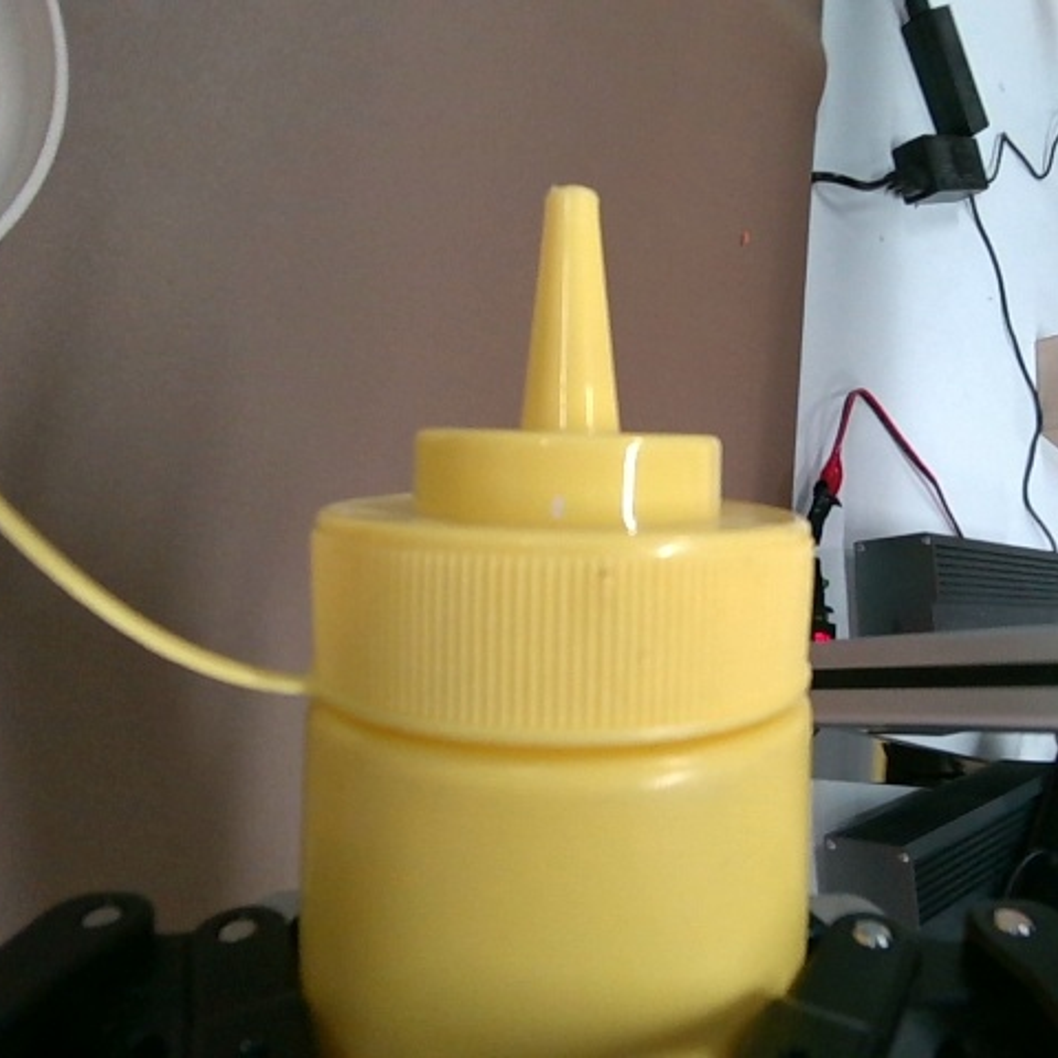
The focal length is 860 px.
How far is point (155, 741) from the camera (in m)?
0.254
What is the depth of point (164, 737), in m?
0.256
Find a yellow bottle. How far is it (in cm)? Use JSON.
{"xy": [556, 783], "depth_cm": 7.8}
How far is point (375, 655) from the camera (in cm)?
8.1
